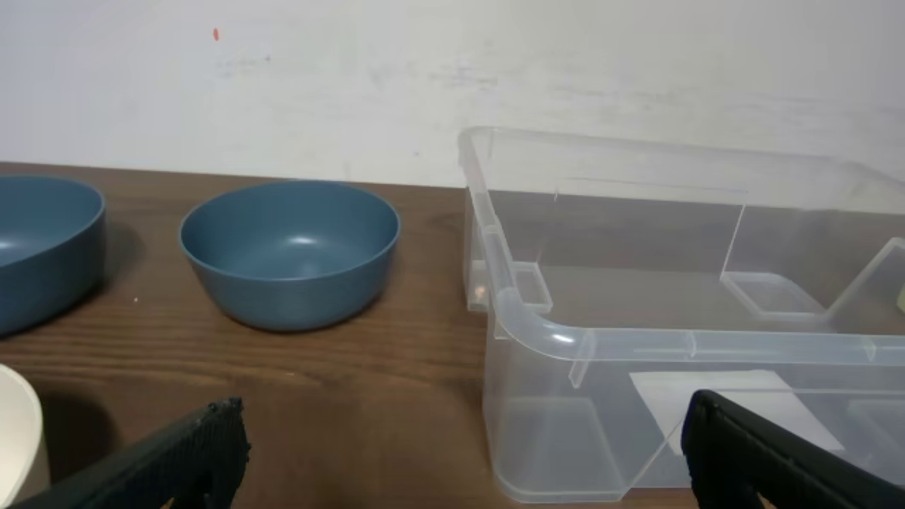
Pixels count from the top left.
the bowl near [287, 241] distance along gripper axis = 12 inches
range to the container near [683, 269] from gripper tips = 17 inches
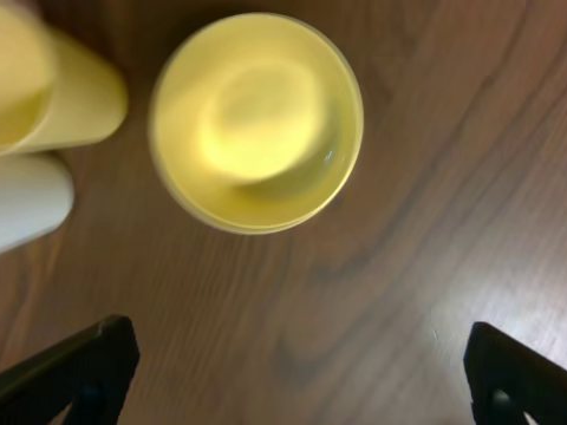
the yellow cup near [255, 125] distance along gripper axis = 7 inches
